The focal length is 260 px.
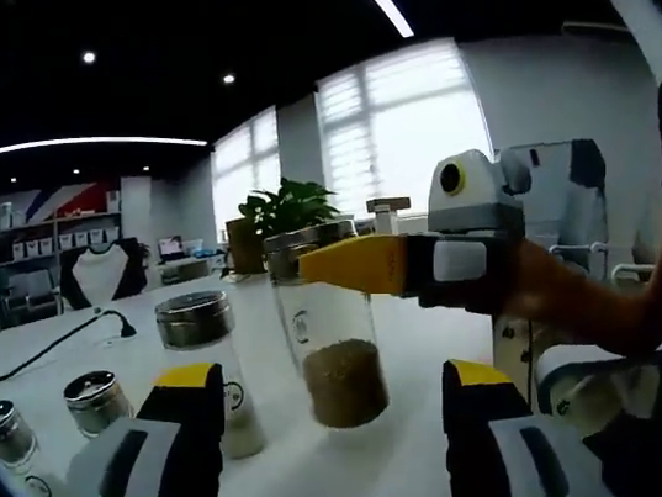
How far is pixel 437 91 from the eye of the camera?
196.2 centimetres

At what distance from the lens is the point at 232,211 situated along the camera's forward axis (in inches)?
150.33

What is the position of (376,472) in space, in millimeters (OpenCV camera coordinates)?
(29, 143, 117)

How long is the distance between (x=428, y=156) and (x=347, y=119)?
3.223 ft

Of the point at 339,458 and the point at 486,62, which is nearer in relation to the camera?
the point at 339,458

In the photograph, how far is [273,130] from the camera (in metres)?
3.14

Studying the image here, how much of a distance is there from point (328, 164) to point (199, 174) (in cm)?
293.9

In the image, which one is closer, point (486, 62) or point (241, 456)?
point (241, 456)

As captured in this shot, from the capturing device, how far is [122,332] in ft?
1.24

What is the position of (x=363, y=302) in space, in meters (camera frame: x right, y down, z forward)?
(0.017, 0.029, 0.137)

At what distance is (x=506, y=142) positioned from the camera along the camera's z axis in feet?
5.48

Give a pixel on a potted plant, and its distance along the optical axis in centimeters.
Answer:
[277,211], 93.8 centimeters

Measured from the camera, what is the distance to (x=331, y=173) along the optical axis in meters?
2.74

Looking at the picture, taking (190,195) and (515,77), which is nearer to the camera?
(515,77)

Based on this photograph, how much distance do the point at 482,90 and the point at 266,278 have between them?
2.29 m

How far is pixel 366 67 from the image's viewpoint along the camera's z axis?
90.40 inches

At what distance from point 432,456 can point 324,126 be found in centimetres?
299.7

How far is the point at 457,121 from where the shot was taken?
1.92 meters
